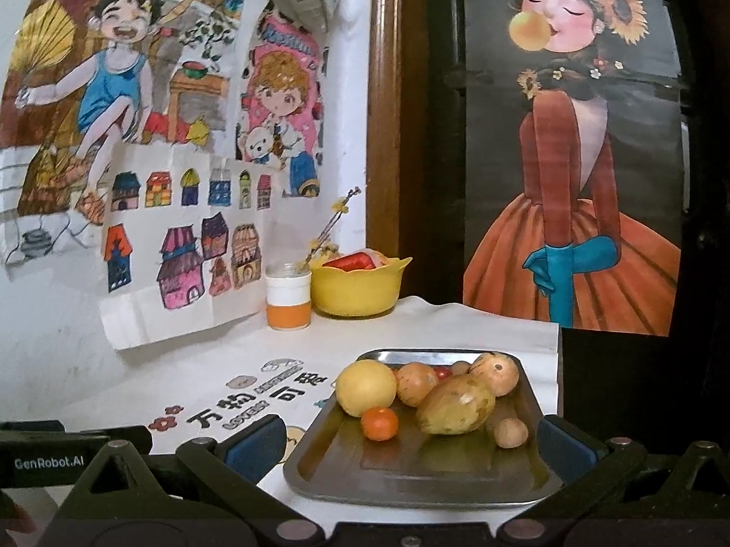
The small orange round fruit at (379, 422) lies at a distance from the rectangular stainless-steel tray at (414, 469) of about 5.5 cm.
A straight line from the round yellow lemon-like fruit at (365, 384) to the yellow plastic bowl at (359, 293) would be 34.8 cm long.
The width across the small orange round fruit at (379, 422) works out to 3.2 cm.
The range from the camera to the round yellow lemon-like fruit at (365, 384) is 35.2 cm.
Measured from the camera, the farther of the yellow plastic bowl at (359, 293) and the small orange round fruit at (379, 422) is the yellow plastic bowl.
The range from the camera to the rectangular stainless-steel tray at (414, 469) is 28.8 cm.
